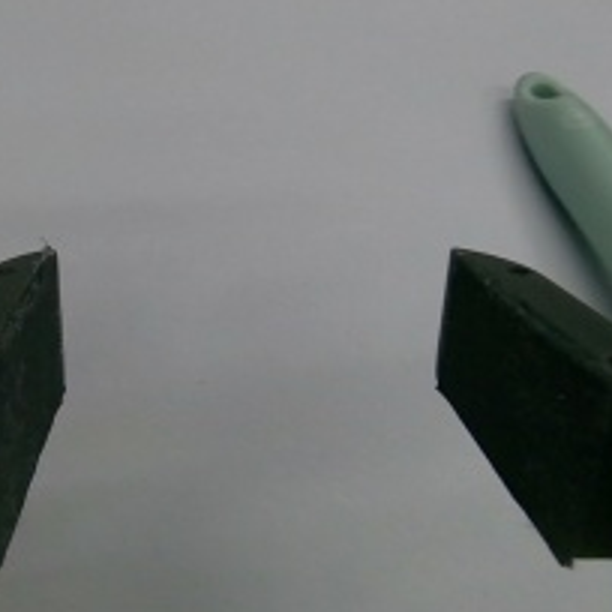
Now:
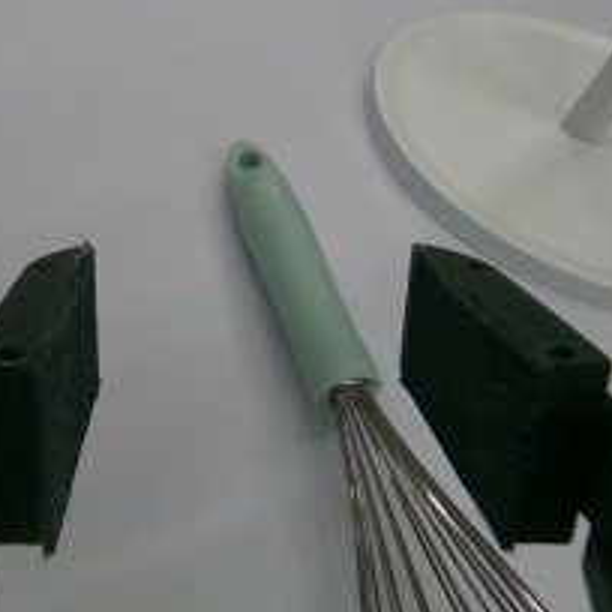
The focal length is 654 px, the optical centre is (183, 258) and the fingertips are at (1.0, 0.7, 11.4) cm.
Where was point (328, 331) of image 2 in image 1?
out of view
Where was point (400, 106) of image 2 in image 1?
out of view
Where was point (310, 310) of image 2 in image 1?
out of view
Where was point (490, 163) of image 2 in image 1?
out of view
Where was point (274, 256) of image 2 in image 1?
[590, 182]
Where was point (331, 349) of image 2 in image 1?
out of view
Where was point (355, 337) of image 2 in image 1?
out of view
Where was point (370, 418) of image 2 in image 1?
out of view
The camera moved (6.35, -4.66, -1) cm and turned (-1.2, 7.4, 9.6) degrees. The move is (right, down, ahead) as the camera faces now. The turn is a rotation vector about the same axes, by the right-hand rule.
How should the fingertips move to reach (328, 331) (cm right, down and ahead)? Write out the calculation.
Match in image 1: out of view, so can't triangulate
Estimated depth ≈ 20.4 cm
Right of the camera = (x - centre x) · depth / focal length = (328 - 183) · 20.4 / 654 = 4.5 cm
Down from the camera = (y - centre y) · depth / focal length = (331 - 258) · 20.4 / 654 = 2.3 cm
From the fingertips = (right, down, depth) - fingertips = (4.5, 2.3, 20.4) - (1.0, 0.7, 11.4) = (3.5, 1.6, 9.0) cm
Would the fingertips close on that exact spot? no
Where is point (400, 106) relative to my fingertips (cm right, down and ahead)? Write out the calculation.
Match in image 1: out of view, so can't triangulate
Estimated depth ≈ 31.5 cm
Right of the camera = (x - centre x) · depth / focal length = (400 - 183) · 31.5 / 654 = 10.5 cm
Down from the camera = (y - centre y) · depth / focal length = (106 - 258) · 31.5 / 654 = -7.3 cm
From the fingertips = (right, down, depth) - fingertips = (10.5, -7.3, 31.5) - (1.0, 0.7, 11.4) = (9.5, -8.0, 20.1) cm
Would the fingertips close on that exact spot? no
